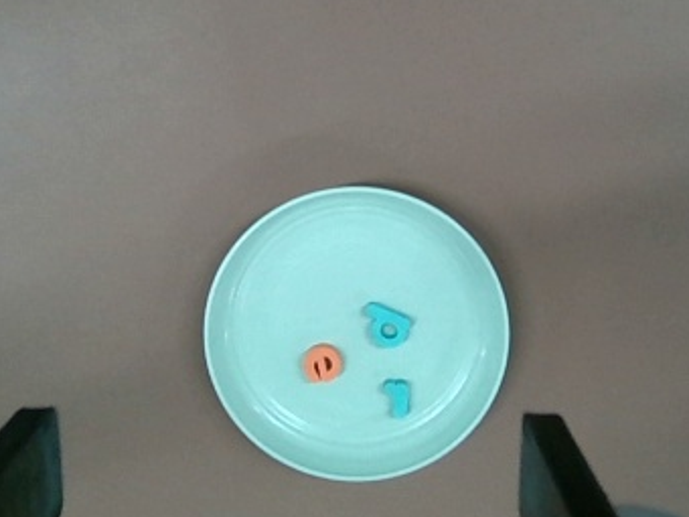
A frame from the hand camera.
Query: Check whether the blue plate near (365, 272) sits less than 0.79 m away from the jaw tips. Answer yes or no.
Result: Yes
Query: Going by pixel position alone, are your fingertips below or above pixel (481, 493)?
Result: Above
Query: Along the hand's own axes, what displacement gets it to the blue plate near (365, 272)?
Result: 0.025 m to the right, 0.067 m down, 0.356 m forward
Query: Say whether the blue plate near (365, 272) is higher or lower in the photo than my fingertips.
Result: Higher
